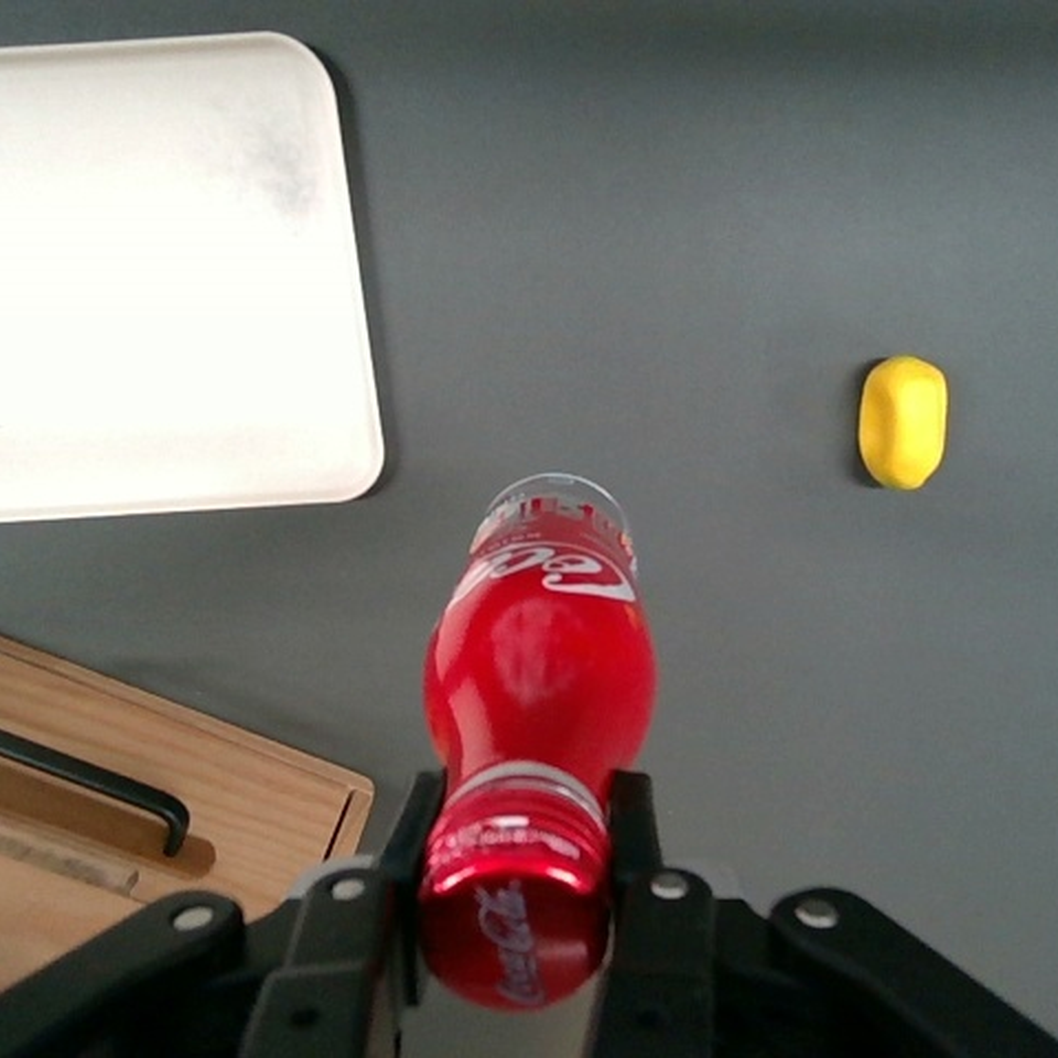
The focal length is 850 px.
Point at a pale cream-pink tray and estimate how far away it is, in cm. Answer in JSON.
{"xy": [100, 276], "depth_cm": 49.1}
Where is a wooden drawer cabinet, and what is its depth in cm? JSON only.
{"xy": [34, 785], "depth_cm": 46.8}
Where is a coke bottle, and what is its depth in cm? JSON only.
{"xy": [536, 662], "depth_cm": 16.0}
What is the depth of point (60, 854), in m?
0.441
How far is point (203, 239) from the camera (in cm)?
48.5
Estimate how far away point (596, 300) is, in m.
0.503
